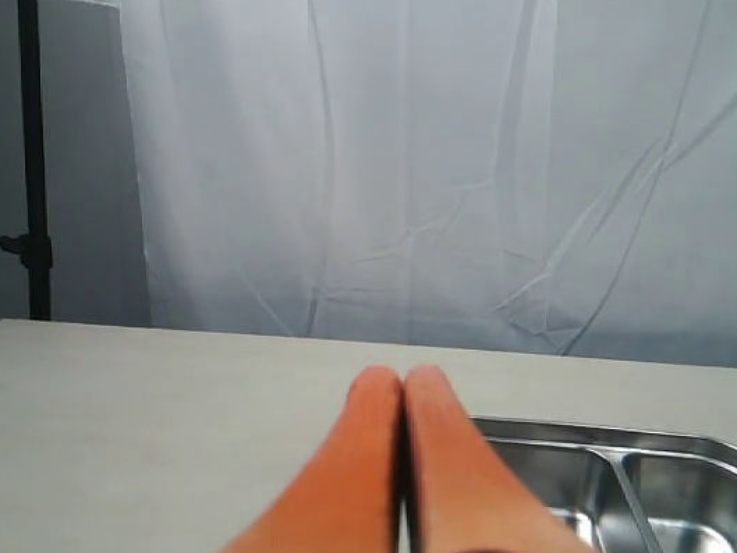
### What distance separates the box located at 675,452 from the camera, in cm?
45.2 centimetres.

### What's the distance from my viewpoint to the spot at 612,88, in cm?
67.0 centimetres.

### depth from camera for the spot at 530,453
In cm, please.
46.4 centimetres.

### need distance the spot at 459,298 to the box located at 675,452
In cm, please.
35.0 centimetres.

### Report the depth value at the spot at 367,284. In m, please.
0.784 metres.

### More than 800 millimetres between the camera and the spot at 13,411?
No.

